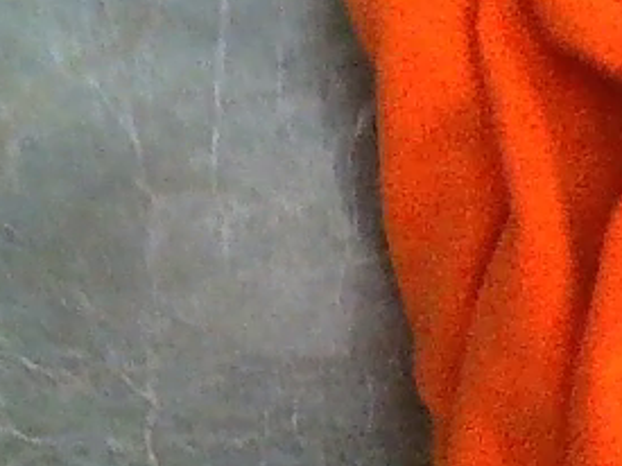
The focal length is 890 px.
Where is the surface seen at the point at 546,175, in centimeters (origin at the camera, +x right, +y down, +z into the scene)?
(2.9, -0.7, 10.7)

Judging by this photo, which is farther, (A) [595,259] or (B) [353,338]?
(B) [353,338]

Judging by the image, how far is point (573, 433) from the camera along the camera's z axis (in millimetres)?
101

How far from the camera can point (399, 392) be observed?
0.129 m

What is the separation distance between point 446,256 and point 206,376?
0.036m

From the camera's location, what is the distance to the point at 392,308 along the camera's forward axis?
12.9cm

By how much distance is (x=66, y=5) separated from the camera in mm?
117

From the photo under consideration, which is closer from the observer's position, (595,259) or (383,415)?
(595,259)

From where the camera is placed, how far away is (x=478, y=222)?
0.364ft

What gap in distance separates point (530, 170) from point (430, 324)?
0.025 m

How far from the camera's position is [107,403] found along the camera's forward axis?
11.8 centimetres

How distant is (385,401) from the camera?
0.129 metres

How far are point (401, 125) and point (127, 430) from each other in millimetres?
53

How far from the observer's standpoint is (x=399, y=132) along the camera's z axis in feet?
0.375

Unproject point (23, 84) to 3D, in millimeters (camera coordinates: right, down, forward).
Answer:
(-34, -18, 115)

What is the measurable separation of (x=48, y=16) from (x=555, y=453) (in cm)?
8.1

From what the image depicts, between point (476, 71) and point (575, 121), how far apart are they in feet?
0.046

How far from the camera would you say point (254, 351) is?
123 mm

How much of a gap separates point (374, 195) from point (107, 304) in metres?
0.039

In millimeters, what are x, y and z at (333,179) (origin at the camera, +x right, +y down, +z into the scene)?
(3, -7, 126)

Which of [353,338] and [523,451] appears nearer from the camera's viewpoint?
[523,451]
